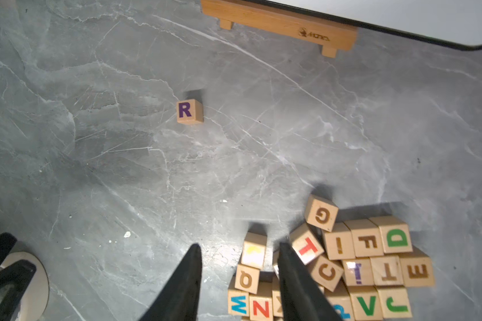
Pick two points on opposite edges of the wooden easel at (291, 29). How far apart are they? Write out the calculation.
Physical span ≈ 18.6 cm
Edge pixels: (202, 8), (353, 44)
Span in the image = √((353 − 202)² + (44 − 8)²) = 155 px
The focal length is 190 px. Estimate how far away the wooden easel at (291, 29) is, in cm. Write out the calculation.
Distance from the camera = focal length × physical span ÷ span in the image = 190 × 18.6 ÷ 155 = 22.8 cm
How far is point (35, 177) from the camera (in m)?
0.372
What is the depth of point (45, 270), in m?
0.358
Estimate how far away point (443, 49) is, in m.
0.237
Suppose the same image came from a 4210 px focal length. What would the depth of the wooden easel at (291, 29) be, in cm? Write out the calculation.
Distance from the camera = focal length × physical span ÷ span in the image = 4210 × 18.6 ÷ 155 = 505.2 cm
